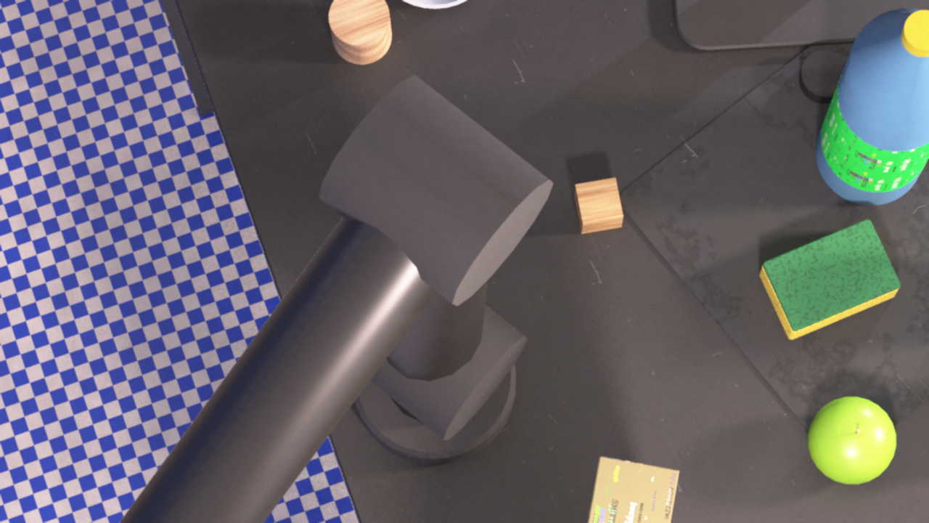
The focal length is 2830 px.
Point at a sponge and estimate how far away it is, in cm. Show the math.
Pixel: (829, 279)
Edges: (772, 303), (886, 255)
Apparent size = √((886 - 772)² + (303 - 255)²) = 124 px
Actual size ≈ 9.8 cm
Distance from the camera = focal length × actual size / apparent size = 2830 × 9.8 / 124 = 223.7 cm
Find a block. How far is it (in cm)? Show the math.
Pixel: (598, 205)
Edges: (594, 181), (603, 229)
Apparent size = √((603 - 594)² + (229 - 181)²) = 49 px
Actual size ≈ 3.9 cm
Distance from the camera = focal length × actual size / apparent size = 2830 × 3.9 / 49 = 225.2 cm
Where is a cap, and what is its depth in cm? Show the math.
Pixel: (821, 75)
Edges: (810, 99), (829, 50)
Apparent size = √((829 - 810)² + (99 - 50)²) = 53 px
Actual size ≈ 4.4 cm
Distance from the camera = focal length × actual size / apparent size = 2830 × 4.4 / 53 = 234.9 cm
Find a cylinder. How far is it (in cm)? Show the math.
Pixel: (360, 30)
Edges: (331, 32), (390, 32)
Apparent size = 390 - 331 = 59 px
Actual size ≈ 4.8 cm
Distance from the camera = focal length × actual size / apparent size = 2830 × 4.8 / 59 = 230.2 cm
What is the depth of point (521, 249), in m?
2.298
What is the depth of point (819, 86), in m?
2.306
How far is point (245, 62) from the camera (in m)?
2.340
